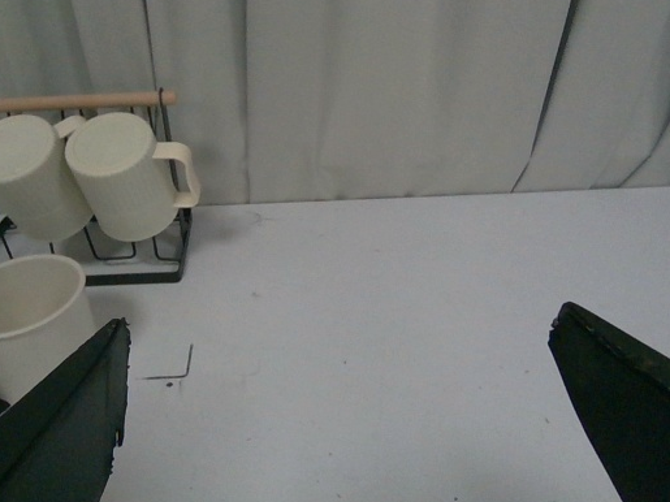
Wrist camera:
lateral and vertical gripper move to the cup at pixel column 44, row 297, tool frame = 20cm left, then 21cm down.
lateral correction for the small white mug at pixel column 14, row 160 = Left.
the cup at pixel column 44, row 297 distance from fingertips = 39cm.
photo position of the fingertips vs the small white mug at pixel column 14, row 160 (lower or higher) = Lower.
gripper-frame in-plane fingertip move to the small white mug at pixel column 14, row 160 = 23cm left, then 11cm down.
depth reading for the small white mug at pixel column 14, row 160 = 42cm.
